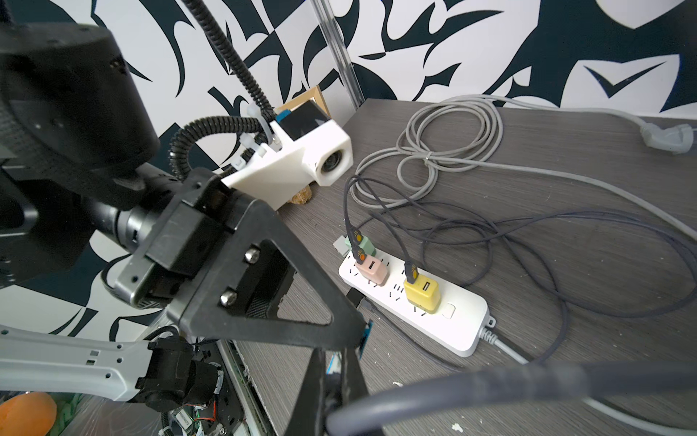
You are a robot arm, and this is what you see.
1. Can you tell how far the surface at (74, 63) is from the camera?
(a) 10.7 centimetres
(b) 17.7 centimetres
a
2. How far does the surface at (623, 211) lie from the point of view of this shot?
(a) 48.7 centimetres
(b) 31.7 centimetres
b
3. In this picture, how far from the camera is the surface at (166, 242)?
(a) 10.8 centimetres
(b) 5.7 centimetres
a
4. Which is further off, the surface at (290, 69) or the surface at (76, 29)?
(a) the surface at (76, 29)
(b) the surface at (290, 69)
b
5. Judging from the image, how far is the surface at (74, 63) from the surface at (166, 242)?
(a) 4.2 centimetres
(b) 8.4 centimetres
b
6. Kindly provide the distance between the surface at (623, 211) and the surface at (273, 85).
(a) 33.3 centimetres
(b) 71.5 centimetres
b
